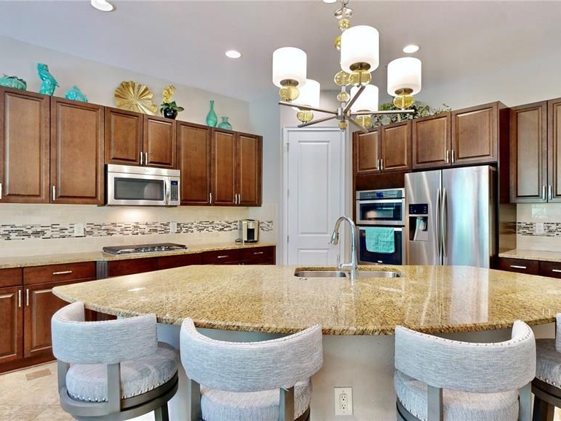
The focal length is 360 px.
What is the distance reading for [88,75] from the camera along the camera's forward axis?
12.2 feet

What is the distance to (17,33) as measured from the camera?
322cm

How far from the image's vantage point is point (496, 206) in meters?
3.17

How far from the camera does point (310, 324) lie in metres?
1.19

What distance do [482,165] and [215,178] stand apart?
2.89 metres

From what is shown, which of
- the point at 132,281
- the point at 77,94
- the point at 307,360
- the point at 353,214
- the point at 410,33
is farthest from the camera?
the point at 353,214

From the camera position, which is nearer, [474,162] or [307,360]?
[307,360]

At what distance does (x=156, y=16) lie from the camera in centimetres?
283

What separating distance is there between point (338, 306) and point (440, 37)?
2.68m

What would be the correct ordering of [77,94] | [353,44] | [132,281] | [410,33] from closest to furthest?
[353,44], [132,281], [410,33], [77,94]

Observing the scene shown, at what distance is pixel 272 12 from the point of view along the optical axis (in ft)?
8.80

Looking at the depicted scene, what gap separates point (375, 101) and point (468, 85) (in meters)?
2.17

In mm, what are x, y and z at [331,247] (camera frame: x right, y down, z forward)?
(649, 459, 4376)

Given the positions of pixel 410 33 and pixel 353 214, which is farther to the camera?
pixel 353 214

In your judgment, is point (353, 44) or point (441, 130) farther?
point (441, 130)

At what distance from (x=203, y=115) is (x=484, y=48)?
321 centimetres

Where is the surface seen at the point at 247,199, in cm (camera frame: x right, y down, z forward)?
(-41, -14, 459)

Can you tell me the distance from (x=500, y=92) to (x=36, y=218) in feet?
15.6

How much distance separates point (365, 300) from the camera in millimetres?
1500

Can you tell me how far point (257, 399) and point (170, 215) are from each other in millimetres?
3355

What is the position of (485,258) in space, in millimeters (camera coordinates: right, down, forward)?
(1832, 428, 3036)

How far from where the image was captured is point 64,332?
4.27 feet

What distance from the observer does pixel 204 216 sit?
4.56m
